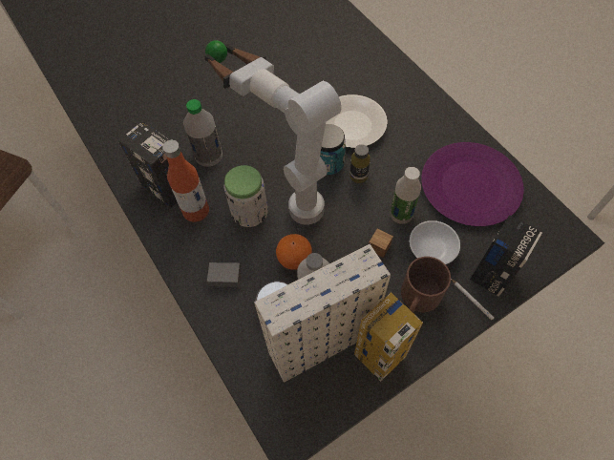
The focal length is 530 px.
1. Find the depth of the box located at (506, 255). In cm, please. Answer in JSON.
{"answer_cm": 96.5}
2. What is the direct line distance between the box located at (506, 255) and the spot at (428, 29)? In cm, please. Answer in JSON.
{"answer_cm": 208.8}
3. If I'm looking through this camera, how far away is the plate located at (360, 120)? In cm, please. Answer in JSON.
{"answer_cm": 132.0}
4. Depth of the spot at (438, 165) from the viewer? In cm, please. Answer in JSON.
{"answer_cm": 124.1}
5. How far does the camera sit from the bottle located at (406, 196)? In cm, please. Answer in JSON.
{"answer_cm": 108.2}
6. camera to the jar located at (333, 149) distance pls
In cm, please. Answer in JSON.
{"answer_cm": 116.4}
